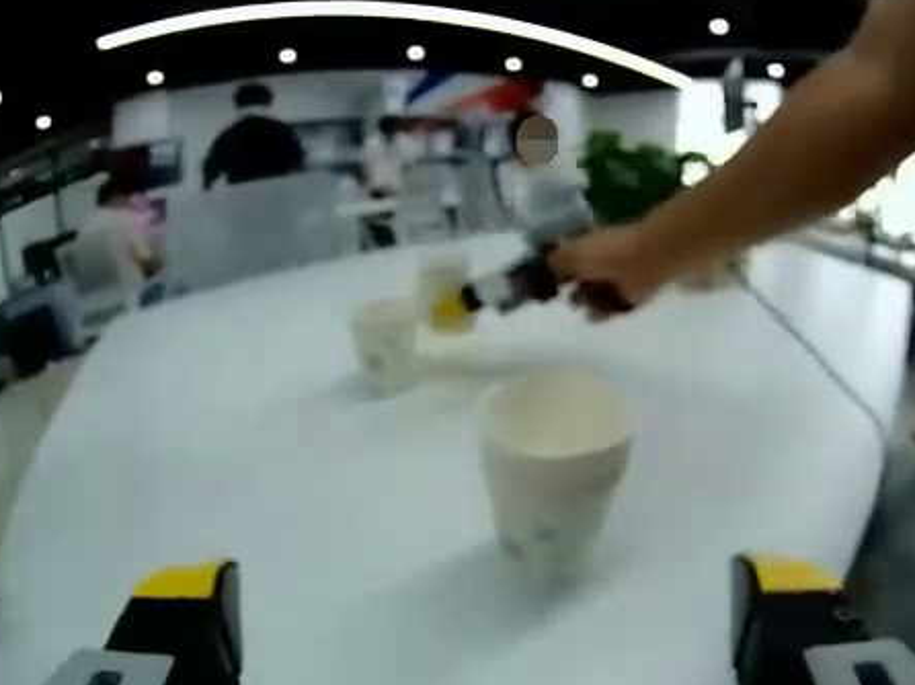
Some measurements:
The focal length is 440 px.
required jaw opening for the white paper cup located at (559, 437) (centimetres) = 6.1
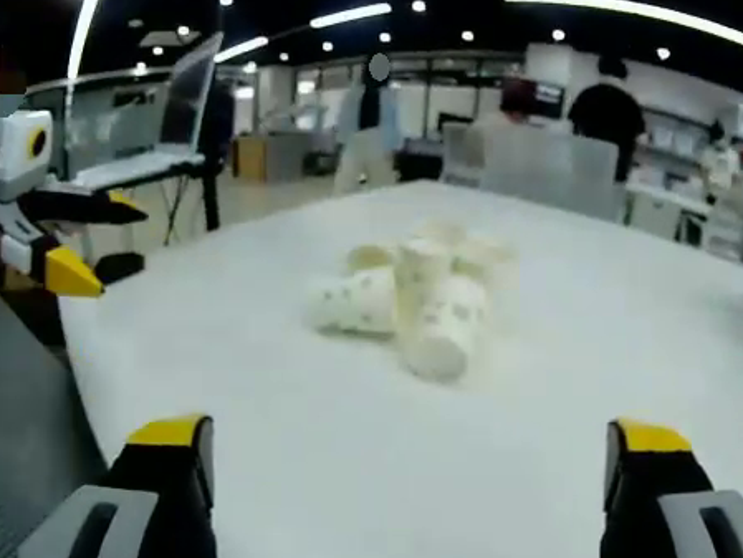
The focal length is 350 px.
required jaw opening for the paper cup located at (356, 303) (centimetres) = 5.7
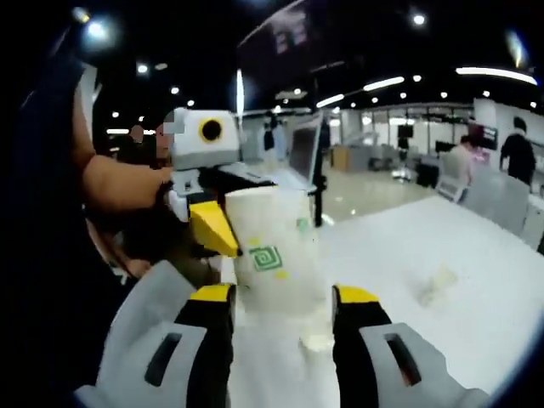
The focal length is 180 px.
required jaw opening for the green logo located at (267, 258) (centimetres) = 1.5
